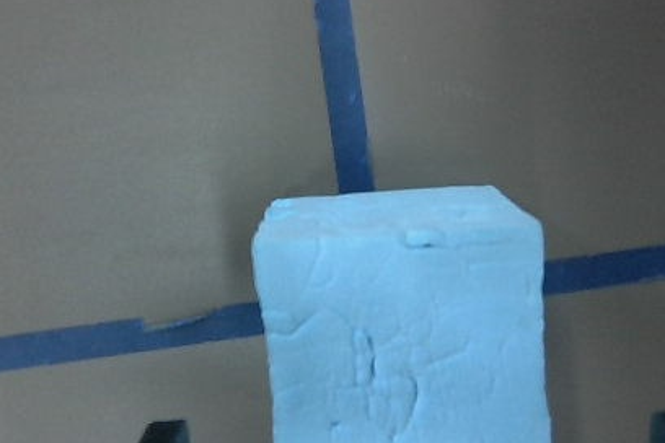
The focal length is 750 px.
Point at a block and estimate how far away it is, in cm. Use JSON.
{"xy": [401, 297], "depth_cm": 15.0}
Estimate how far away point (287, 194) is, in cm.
20.2
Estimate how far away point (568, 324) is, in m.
0.209
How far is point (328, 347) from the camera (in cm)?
15.0
